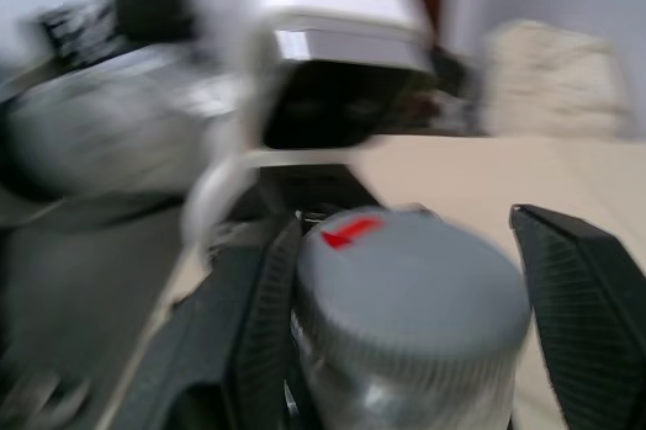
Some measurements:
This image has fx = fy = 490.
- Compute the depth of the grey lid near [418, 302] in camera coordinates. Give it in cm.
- The grey lid near [418, 302] has a depth from the camera of 8.6 centimetres.
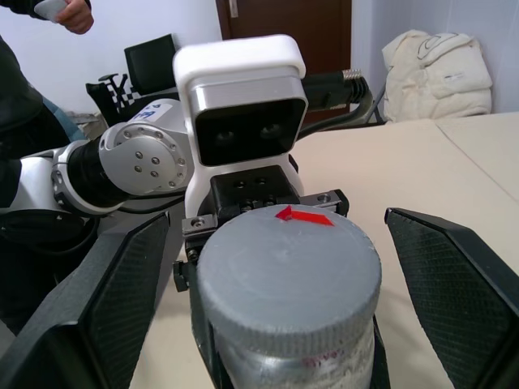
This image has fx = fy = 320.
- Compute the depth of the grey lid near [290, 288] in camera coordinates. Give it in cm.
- The grey lid near [290, 288] has a depth from the camera of 7.0 centimetres.
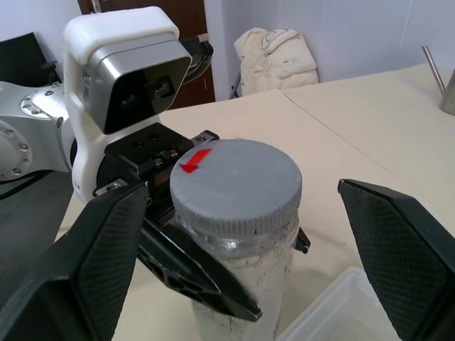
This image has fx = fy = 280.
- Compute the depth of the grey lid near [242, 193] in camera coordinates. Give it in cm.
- The grey lid near [242, 193] has a depth from the camera of 9.8 centimetres.
